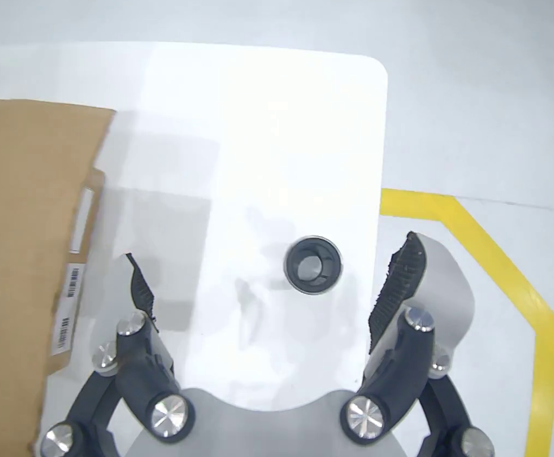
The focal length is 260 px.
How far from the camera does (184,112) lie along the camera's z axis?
0.322 metres

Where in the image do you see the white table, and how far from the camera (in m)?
[267,126], 0.313 m

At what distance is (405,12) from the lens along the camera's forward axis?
1.037 metres

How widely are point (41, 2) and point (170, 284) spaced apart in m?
1.797

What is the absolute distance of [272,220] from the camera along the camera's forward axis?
29.6 cm

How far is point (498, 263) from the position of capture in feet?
2.687

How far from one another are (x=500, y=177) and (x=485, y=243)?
0.833 ft

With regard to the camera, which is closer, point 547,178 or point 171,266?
point 171,266

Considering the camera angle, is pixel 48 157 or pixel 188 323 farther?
pixel 188 323

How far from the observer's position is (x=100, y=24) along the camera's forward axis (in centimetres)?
109.8

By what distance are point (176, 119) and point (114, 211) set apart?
0.446 feet

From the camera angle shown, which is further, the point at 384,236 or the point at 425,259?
the point at 384,236

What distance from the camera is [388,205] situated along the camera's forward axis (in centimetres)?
87.3

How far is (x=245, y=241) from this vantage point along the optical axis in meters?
0.294

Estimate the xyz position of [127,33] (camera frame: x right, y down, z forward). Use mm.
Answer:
(-649, -844, 1078)

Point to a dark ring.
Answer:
(315, 265)

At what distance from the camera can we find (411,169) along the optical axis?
2.942 ft

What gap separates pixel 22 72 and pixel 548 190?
1.449m

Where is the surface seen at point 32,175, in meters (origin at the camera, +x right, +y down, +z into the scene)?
(-0.138, -0.030, 0.139)
